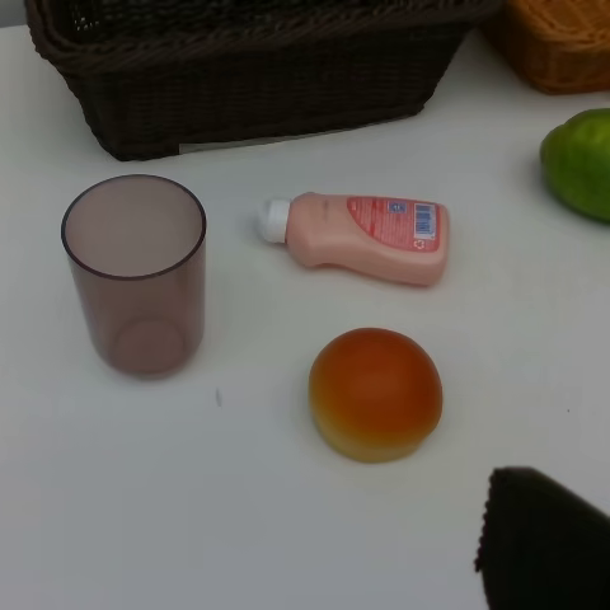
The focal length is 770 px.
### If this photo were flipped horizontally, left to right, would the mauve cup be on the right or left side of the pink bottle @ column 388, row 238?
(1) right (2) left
1

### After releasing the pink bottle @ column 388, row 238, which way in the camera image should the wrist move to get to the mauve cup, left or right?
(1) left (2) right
1

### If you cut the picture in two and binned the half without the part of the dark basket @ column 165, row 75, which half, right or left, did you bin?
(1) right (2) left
1

